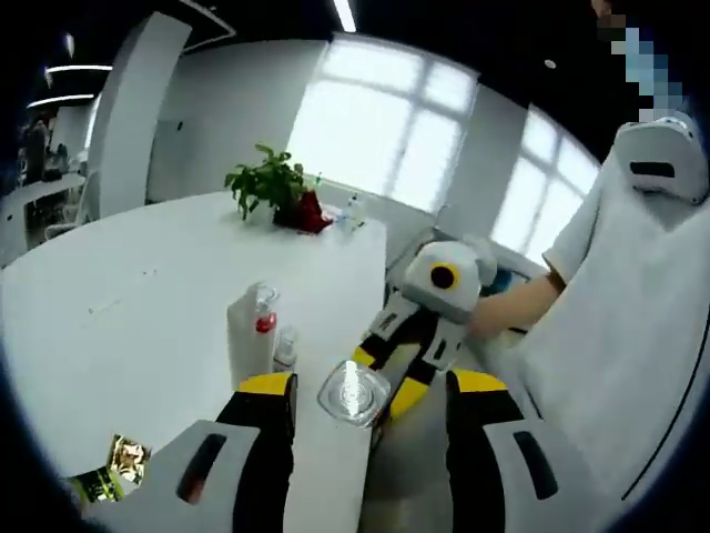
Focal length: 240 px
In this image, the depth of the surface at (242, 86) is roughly 6.5 feet.
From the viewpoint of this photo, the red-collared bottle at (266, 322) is 0.9 feet away.
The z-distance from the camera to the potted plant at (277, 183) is 3.0 feet.
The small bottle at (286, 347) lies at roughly 1.0 feet from the camera.
